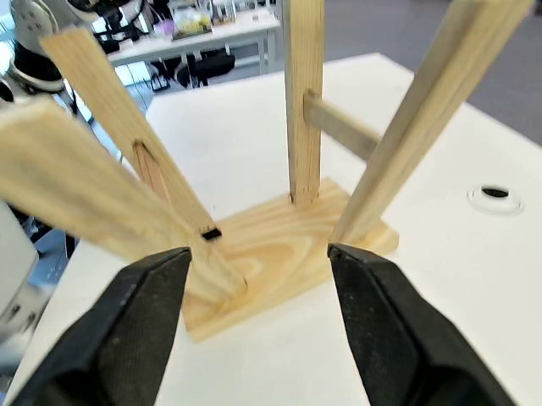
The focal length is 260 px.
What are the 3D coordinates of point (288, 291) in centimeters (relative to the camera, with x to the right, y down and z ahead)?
(2.1, 6.1, 24.1)

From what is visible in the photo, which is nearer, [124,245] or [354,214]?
[124,245]

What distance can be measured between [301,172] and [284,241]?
0.261 ft

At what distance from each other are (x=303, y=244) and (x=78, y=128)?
8.50 inches

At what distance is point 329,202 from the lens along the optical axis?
313 mm

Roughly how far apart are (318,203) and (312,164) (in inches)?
2.08

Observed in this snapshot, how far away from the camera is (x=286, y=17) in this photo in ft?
0.635

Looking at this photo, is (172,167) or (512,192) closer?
(172,167)

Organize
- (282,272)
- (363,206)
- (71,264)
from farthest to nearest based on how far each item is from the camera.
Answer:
(71,264) > (282,272) > (363,206)

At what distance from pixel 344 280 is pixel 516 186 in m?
0.375

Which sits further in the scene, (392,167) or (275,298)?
(275,298)

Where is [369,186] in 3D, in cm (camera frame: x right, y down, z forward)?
(7.0, -2.7, 17.4)

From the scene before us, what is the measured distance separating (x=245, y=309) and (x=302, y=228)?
0.360 feet

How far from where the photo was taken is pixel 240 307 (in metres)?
0.231

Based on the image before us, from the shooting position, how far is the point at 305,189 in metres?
0.305

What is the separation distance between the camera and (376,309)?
2.59 inches

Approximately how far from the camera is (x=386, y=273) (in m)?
0.070

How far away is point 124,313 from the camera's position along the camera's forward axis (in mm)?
60

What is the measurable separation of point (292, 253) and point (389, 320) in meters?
0.204

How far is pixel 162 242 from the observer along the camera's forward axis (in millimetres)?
143

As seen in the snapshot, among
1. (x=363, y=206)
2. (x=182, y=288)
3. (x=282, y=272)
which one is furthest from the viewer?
(x=282, y=272)

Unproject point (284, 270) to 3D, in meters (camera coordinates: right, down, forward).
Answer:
(0.018, 0.043, 0.250)

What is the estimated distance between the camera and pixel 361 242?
10.16 inches
